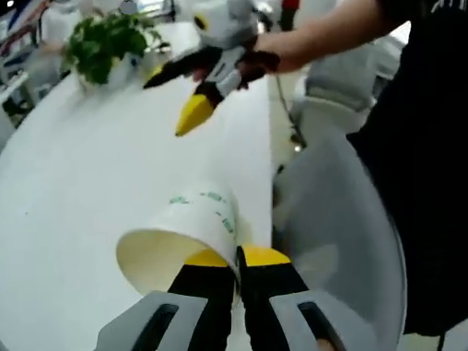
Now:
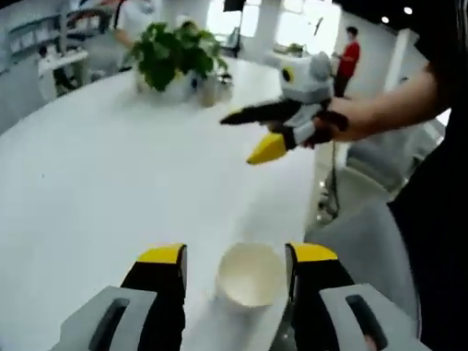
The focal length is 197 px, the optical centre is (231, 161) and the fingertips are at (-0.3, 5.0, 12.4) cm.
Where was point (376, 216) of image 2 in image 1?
[336, 151]
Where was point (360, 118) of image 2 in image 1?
[292, 49]
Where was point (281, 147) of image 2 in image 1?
[207, 107]
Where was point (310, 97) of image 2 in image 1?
[230, 41]
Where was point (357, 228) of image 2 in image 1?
[321, 162]
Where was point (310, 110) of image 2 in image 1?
[233, 55]
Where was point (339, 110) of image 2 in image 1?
[266, 47]
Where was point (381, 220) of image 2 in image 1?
[342, 156]
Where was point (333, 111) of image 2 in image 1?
[260, 50]
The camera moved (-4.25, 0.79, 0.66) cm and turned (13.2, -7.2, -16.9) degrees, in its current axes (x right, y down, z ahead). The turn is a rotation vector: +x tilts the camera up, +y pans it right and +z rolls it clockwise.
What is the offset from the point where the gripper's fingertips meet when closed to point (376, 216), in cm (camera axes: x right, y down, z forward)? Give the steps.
Same point in image 1: (336, 151)
Lens distortion: too large to triangulate
Depth ≈ 22.3 cm
Right of the camera ≈ 21.4 cm
Down from the camera ≈ 8.1 cm
From the fingertips = (right, down, depth) - fingertips = (21.4, 8.1, 22.3) - (-0.3, 5.0, 12.4) = (21.7, 3.1, 9.9) cm
Between the fingers? no
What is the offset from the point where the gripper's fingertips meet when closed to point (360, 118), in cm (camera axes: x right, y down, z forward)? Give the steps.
Same point in image 1: (292, 49)
Lens distortion: too large to triangulate
Depth ≈ 25.1 cm
Right of the camera ≈ 20.0 cm
Down from the camera ≈ -6.6 cm
From the fingertips = (right, down, depth) - fingertips = (20.0, -6.6, 25.1) - (-0.3, 5.0, 12.4) = (20.3, -11.6, 12.7) cm
Between the fingers? no
